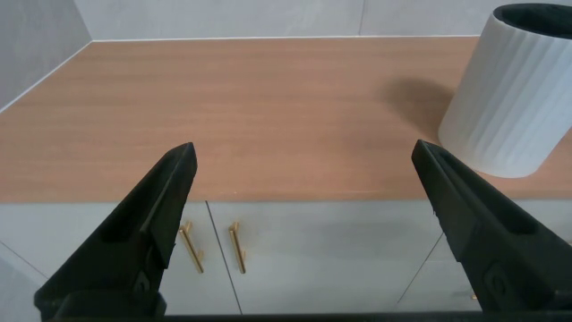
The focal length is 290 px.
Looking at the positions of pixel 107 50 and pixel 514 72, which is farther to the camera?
pixel 107 50

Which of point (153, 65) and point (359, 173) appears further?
point (153, 65)

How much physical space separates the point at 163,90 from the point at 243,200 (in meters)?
0.364

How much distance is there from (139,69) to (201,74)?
16.5cm

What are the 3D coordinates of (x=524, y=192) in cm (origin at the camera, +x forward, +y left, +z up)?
(42.7, -35.3, -4.7)

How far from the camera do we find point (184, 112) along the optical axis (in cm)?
56.7

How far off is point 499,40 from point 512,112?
0.305 feet

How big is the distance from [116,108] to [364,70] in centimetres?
55.7

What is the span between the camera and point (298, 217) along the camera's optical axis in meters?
0.462

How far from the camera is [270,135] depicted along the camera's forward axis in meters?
0.514

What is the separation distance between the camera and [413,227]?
1.656ft

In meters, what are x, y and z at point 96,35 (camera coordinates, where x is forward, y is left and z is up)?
(0.838, 0.551, 0.365)

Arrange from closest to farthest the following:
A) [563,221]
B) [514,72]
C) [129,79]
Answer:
[514,72] → [563,221] → [129,79]

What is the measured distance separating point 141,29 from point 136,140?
49.5cm

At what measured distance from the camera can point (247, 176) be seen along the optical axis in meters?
0.438

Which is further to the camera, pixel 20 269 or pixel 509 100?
pixel 20 269

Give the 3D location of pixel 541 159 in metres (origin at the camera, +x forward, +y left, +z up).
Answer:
(0.423, -0.374, 0.002)

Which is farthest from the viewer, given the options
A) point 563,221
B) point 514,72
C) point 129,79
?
point 129,79

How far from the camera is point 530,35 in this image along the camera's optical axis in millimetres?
332

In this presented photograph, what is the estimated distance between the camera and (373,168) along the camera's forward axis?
0.453m

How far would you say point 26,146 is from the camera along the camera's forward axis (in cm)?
50.4

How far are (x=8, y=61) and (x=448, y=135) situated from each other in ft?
2.878

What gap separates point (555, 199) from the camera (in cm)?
46.5
